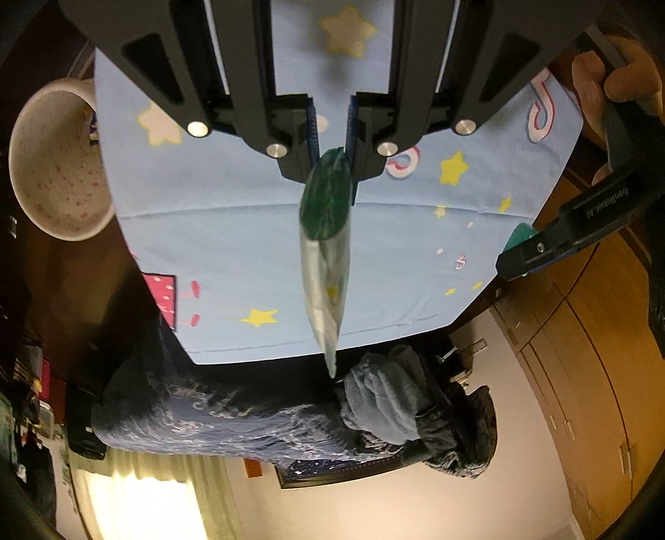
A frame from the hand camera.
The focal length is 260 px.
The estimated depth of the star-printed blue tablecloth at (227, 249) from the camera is twenty-two centimetres.
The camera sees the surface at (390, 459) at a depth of one hundred seventy-five centimetres.
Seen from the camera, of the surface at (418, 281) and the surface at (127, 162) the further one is the surface at (418, 281).
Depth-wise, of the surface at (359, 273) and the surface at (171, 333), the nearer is the surface at (359, 273).
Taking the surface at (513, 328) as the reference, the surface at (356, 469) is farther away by fifty centimetres.
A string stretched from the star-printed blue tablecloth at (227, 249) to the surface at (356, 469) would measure two hundred fifty-seven centimetres.
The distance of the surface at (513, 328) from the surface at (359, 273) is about one hundred sixty-two centimetres.
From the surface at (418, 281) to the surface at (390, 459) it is two hundred twenty-six centimetres.
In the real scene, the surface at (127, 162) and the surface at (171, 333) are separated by fifty-two centimetres, point to point.
